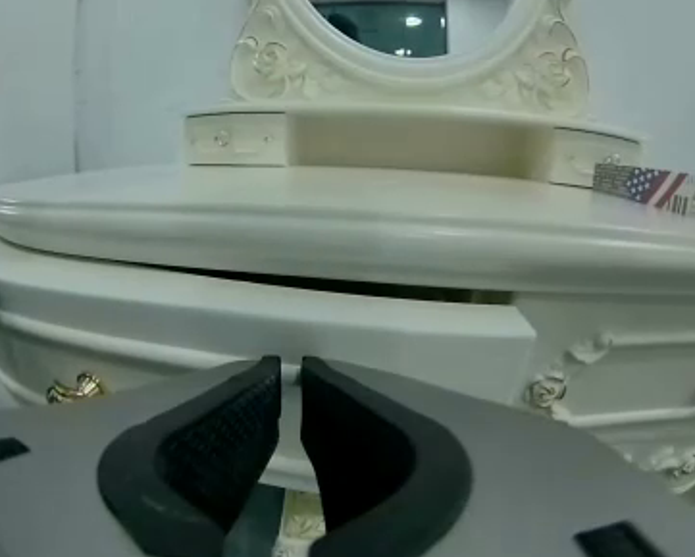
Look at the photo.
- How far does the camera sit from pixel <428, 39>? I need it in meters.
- Depth: 0.411 m.
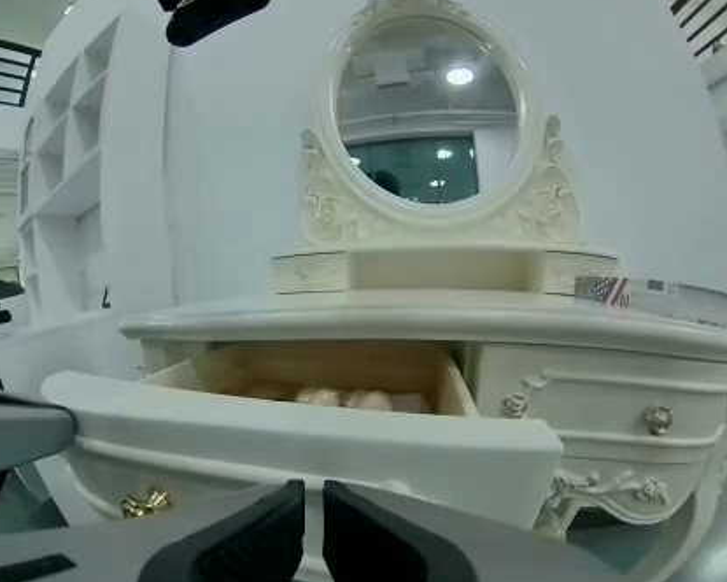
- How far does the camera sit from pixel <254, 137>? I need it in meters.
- Depth: 0.681 m.
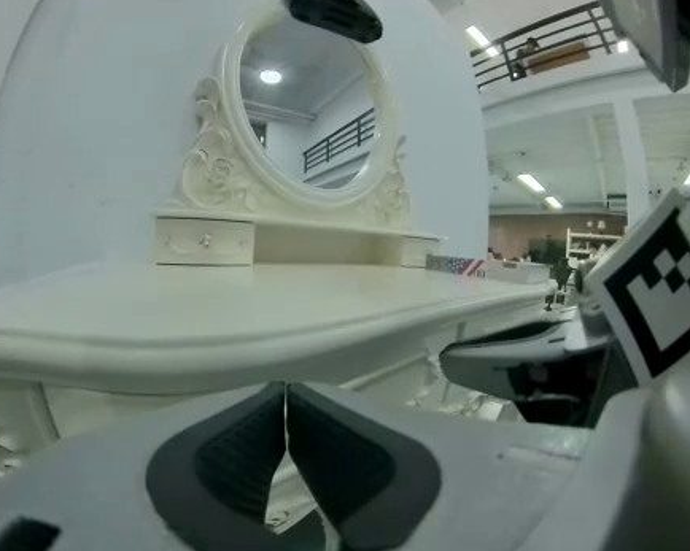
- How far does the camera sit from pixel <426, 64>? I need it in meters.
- Depth: 0.828 m.
